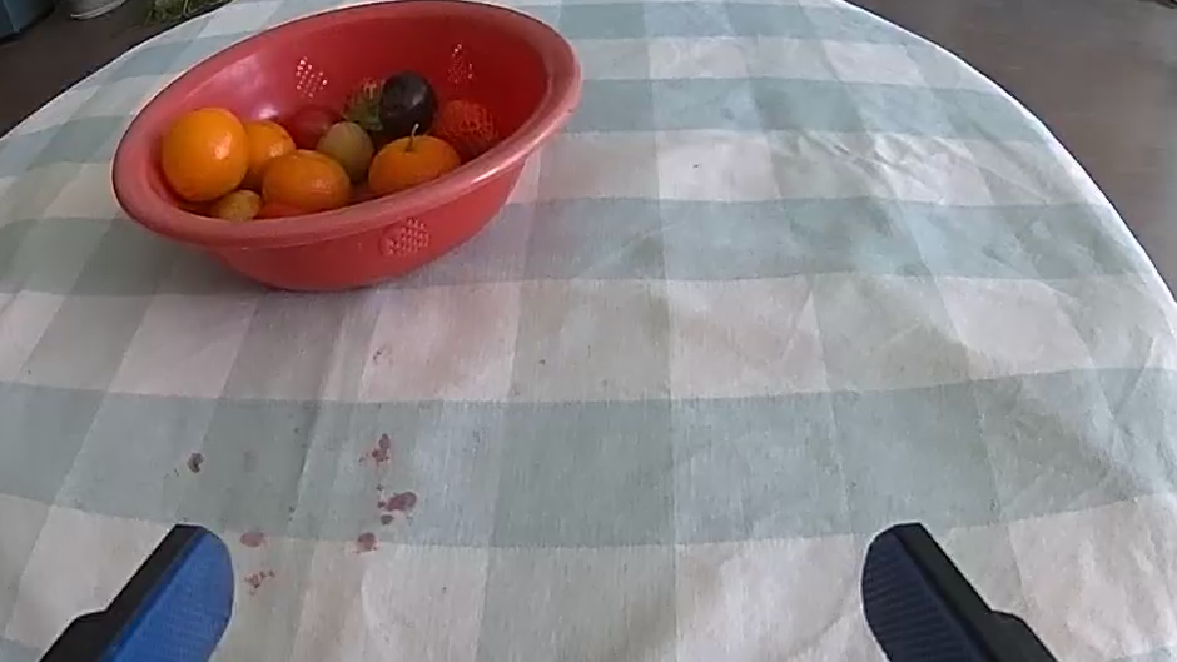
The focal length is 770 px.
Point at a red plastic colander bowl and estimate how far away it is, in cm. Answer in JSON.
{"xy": [476, 50], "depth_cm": 35.4}
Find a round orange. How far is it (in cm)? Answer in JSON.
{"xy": [420, 158], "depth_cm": 30.5}
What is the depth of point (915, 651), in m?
0.087
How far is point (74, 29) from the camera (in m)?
1.924
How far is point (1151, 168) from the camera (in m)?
1.128
